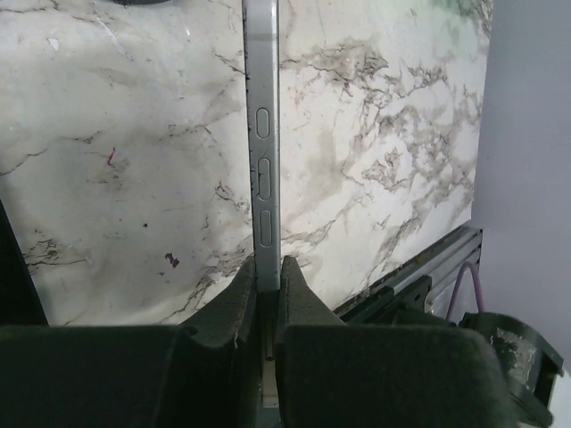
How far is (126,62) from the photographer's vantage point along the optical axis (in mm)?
151

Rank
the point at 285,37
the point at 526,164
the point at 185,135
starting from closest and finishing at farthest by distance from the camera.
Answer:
the point at 185,135
the point at 285,37
the point at 526,164

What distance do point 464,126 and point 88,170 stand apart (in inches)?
18.78

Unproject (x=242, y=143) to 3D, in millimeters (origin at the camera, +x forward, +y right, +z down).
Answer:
(205, -27, -44)

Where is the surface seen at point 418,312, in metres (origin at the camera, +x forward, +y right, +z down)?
(0.382, 0.143, 0.103)

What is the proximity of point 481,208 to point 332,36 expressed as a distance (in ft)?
1.524

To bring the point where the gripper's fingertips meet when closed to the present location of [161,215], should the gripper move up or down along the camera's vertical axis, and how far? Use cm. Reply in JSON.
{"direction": "up", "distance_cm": 2.0}

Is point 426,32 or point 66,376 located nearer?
point 66,376

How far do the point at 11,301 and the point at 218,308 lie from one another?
3.73 inches

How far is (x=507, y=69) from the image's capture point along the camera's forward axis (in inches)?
20.32

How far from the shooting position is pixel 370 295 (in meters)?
0.360

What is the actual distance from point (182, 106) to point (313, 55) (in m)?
0.109

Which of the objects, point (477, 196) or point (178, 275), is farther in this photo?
point (477, 196)

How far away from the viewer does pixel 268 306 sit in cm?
10.5

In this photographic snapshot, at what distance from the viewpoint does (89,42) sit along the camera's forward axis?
14.0 cm

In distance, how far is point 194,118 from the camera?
0.180 metres

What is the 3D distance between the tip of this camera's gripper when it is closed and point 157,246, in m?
0.066

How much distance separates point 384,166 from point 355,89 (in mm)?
85

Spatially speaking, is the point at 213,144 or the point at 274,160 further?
the point at 213,144

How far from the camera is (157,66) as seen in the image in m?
0.162

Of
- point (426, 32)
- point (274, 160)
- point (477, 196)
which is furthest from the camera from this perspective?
point (477, 196)

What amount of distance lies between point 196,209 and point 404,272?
0.973 feet

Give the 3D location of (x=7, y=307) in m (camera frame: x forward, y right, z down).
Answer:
(0.128, -0.104, 0.033)

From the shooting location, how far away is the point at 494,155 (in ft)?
1.817

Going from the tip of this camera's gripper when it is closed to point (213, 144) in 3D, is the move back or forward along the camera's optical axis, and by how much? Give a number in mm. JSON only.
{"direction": "forward", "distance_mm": 42}

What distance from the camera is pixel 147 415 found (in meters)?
0.033

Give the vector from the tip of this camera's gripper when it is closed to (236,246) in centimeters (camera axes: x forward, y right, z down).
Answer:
(6.6, -2.5, -0.2)
